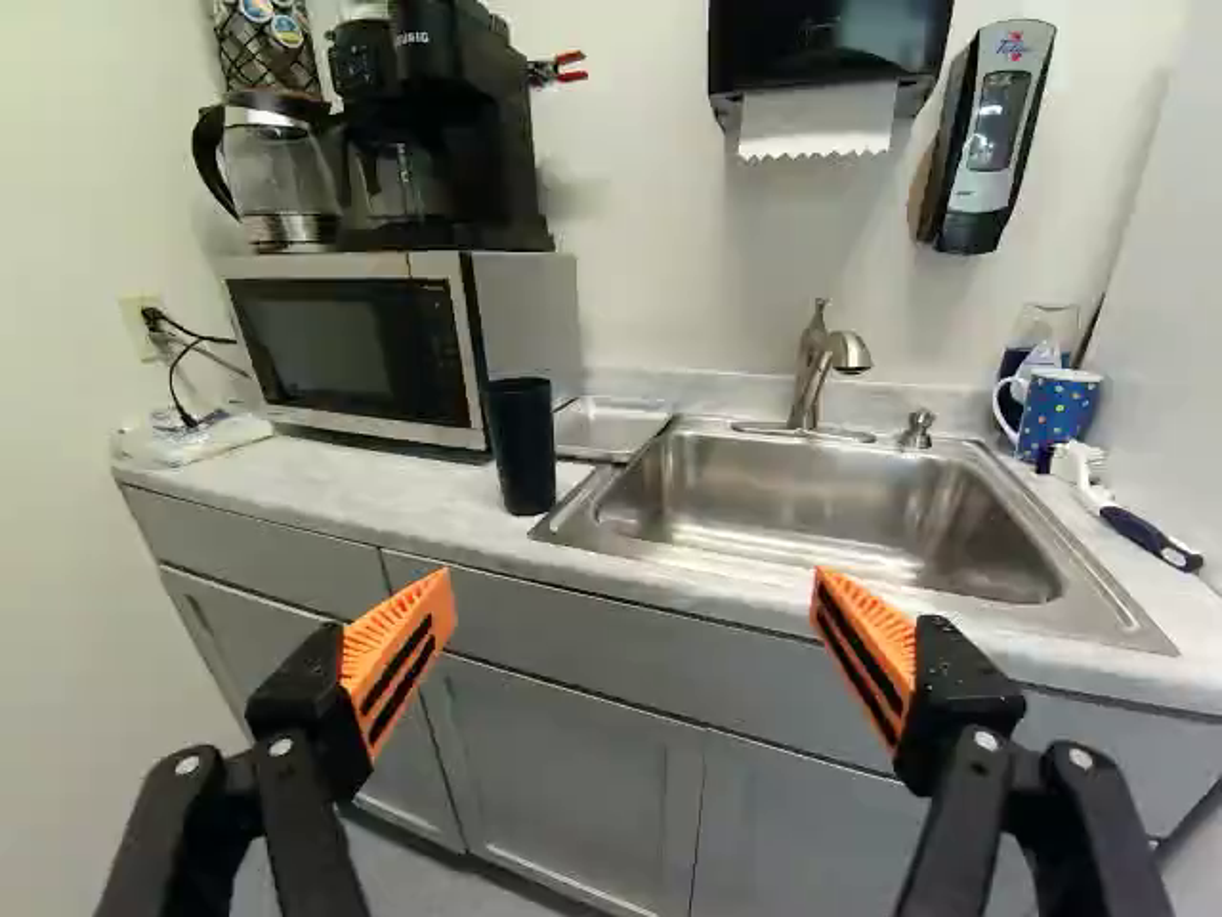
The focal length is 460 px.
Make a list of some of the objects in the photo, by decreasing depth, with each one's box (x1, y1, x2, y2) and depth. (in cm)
- metal tray: [554, 395, 672, 464], 93.6 cm
- stainless steel sink: [533, 416, 1176, 655], 77.0 cm
- metal faucet: [787, 298, 873, 432], 74.1 cm
- clear drinking glass: [997, 304, 1081, 426], 73.4 cm
- black coffee maker: [328, 0, 554, 250], 72.8 cm
- silver microwave: [218, 250, 584, 451], 70.6 cm
- glass electric kettle: [193, 90, 340, 252], 70.5 cm
- blue polka dot mug: [993, 367, 1104, 462], 67.4 cm
- dish brush: [1050, 441, 1205, 573], 64.5 cm
- black paper towel dispenser: [708, 0, 953, 136], 58.7 cm
- black cup: [485, 376, 556, 516], 54.4 cm

